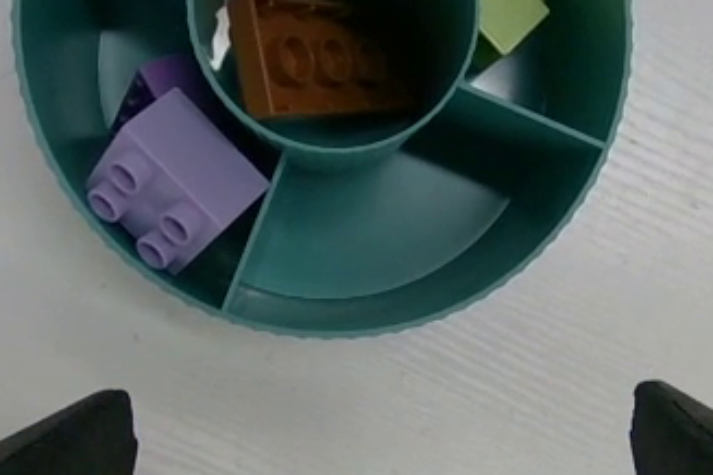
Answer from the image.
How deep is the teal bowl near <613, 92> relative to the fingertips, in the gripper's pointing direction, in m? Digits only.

0.098

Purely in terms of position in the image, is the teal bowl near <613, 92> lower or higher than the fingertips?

higher

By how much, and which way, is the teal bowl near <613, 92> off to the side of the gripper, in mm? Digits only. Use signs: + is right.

57

